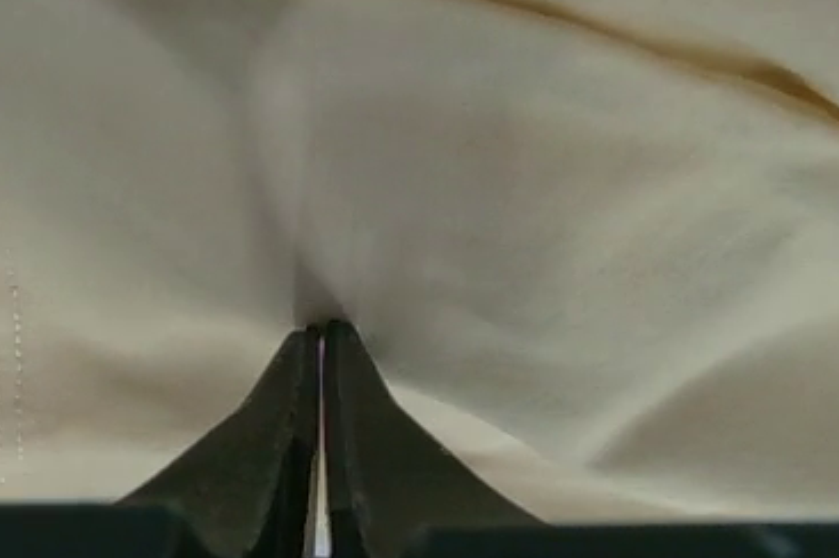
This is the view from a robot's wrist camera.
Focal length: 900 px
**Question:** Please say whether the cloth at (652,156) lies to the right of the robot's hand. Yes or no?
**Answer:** yes

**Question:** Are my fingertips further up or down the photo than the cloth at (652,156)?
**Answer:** down

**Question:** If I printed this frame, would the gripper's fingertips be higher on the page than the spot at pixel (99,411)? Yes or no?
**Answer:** yes

